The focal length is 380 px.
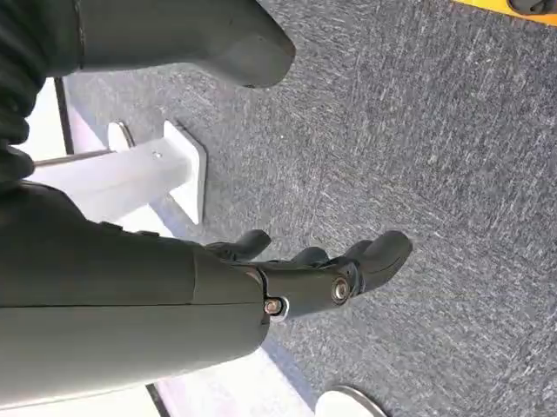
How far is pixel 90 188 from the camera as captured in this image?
1.20 m

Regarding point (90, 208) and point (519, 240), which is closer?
point (519, 240)

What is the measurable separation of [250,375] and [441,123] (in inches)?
49.79

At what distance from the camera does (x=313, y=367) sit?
1.14m

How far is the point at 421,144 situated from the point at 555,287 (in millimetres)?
313

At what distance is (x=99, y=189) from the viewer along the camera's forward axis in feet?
3.98

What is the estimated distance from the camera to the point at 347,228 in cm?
86.3

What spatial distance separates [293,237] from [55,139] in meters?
2.62

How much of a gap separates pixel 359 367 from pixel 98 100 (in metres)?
1.85

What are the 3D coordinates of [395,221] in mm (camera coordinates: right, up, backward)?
(238, -26, -749)

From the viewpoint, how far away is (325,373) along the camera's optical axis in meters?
1.10

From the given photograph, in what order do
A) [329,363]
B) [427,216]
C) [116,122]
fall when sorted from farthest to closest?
[116,122], [329,363], [427,216]

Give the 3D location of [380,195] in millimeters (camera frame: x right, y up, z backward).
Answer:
(211, 26, -762)

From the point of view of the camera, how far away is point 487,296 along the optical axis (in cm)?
63.6

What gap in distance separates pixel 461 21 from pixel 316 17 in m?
0.31

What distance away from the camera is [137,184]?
4.212ft

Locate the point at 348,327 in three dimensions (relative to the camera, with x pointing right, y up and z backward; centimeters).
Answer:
(18.1, -30.6, -95.4)

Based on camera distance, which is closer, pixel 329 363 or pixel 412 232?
pixel 412 232

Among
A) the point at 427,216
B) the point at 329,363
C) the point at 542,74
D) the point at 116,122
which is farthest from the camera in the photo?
the point at 116,122

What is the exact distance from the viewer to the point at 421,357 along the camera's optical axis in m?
0.80

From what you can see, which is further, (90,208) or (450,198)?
(90,208)

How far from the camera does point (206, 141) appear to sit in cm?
126.9

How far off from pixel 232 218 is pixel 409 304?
2.186 ft
